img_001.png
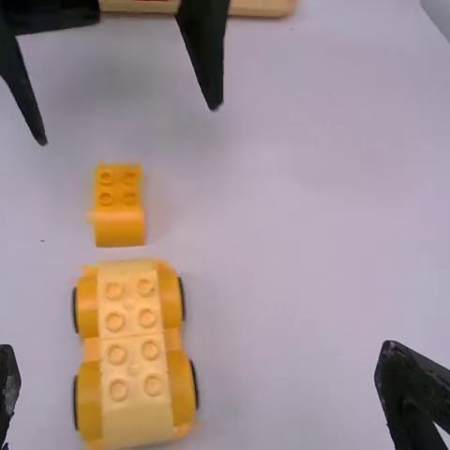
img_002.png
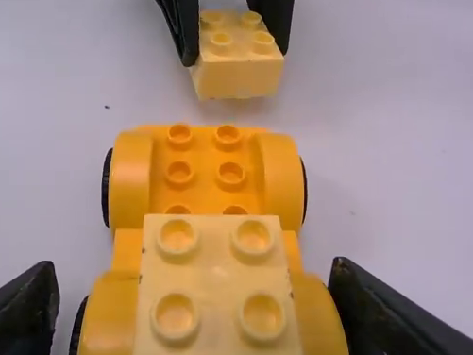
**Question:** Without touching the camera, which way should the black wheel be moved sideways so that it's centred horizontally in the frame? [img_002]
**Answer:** right

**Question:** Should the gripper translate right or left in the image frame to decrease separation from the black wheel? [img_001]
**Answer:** left

